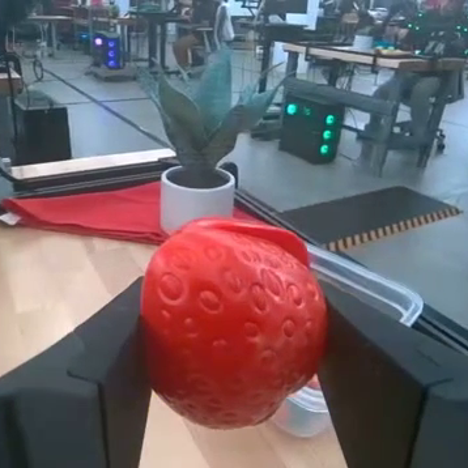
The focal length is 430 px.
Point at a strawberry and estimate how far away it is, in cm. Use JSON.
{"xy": [230, 320], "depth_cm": 8.1}
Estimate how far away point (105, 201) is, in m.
0.637
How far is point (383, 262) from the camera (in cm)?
213.5
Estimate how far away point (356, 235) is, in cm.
235.4
